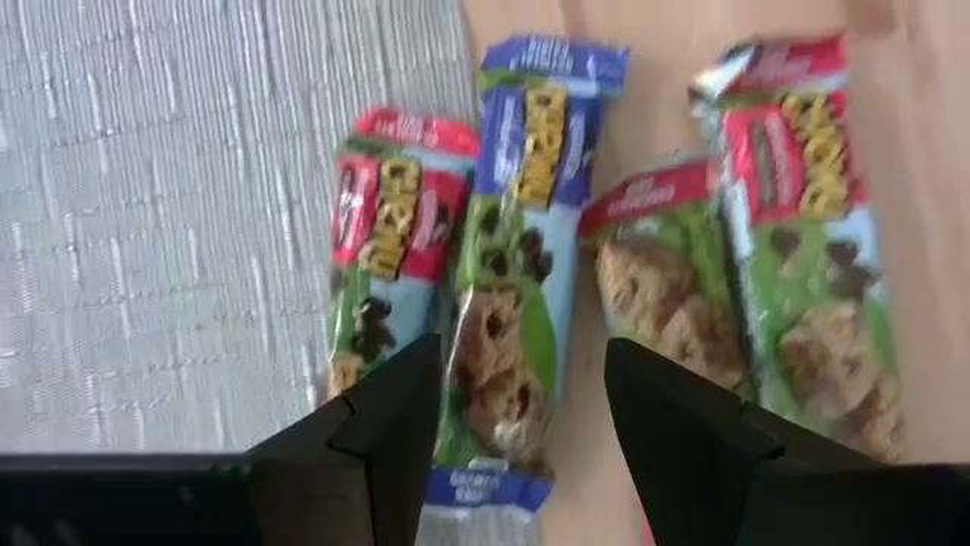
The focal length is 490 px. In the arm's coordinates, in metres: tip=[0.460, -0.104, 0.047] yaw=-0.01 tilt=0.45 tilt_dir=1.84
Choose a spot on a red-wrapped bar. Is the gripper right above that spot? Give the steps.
Red-wrapped bar: pixel (385, 249)
Spot straight below the gripper: (537, 356)
Offset right in the picture: about -0.039 m
Offset up in the picture: about 0.029 m
Picture right, in the arm's axes = (cos(yaw), sin(yaw)) = (cos(-0.01), sin(-0.01)) = (1.000, -0.010)
Picture up, in the arm's axes = (-sin(yaw), cos(yaw)) = (0.010, 1.000)
Move = offset right * picture right + offset up * picture up = -0.039 * (1.000, -0.010) + 0.029 * (0.010, 1.000) = (-0.039, 0.029) m
Goal = tip + move = (0.460, -0.104) + (-0.039, 0.029) = (0.421, -0.075) m
Length of the move = sqrt((-0.039)^2 + 0.029^2) = 0.049 m
Lined up (within 0.02 m)? 0.049 >= 0.02, so no
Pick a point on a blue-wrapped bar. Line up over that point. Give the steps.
Blue-wrapped bar: pixel (516, 273)
Spot straight below the gripper: (537, 356)
Offset right in the picture: about -0.005 m
Offset up in the picture: about 0.021 m
Picture right, in the arm's axes = (cos(yaw), sin(yaw)) = (cos(-0.01), sin(-0.01)) = (1.000, -0.010)
Picture up, in the arm's axes = (-sin(yaw), cos(yaw)) = (0.010, 1.000)
Move = offset right * picture right + offset up * picture up = -0.005 * (1.000, -0.010) + 0.021 * (0.010, 1.000) = (-0.005, 0.021) m
Goal = tip + move = (0.460, -0.104) + (-0.005, 0.021) = (0.455, -0.083) m
Length of the move = sqrt((-0.005)^2 + 0.021^2) = 0.022 m
Lined up before moving (within 0.02 m)? 0.022 >= 0.02, so no
